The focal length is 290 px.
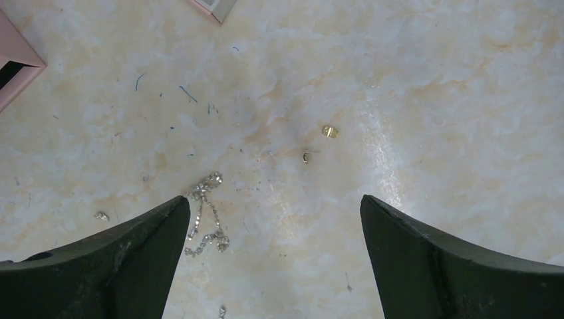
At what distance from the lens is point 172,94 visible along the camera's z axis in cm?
29.3

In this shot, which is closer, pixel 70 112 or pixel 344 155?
pixel 344 155

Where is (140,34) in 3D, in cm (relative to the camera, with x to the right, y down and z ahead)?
(-14.3, -12.8, 28.8)

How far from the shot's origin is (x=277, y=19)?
0.274 metres

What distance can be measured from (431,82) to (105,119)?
0.331 meters

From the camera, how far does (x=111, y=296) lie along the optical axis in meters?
0.080

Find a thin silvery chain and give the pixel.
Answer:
(217, 216)

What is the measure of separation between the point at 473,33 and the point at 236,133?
0.240 metres

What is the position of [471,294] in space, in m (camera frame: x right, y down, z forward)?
(0.043, 0.030, 0.064)

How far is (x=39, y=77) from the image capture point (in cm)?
30.5

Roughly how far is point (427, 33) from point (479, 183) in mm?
150

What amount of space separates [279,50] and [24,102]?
283 mm

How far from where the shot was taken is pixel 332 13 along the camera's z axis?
268mm

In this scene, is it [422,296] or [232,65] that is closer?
[422,296]

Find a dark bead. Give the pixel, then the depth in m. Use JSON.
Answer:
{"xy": [306, 157], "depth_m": 0.287}

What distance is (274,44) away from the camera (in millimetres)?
277

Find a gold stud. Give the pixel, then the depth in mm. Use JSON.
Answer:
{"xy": [330, 131], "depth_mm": 281}

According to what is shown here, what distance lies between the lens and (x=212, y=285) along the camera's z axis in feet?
1.035

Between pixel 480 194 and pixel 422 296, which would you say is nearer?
pixel 422 296

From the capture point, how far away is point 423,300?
0.085 meters
